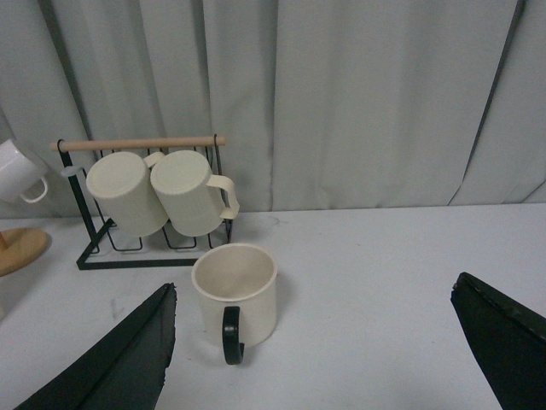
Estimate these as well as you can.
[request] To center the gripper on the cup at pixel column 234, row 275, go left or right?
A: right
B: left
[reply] B
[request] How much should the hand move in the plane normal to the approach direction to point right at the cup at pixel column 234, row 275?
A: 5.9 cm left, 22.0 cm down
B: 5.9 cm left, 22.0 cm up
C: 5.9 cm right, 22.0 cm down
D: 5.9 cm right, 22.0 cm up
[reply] A
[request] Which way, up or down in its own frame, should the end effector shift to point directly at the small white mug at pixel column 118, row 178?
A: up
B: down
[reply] B
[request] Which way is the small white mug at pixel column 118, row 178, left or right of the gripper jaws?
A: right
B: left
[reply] B
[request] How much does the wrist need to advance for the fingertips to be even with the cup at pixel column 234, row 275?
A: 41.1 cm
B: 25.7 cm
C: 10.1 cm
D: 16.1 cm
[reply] B
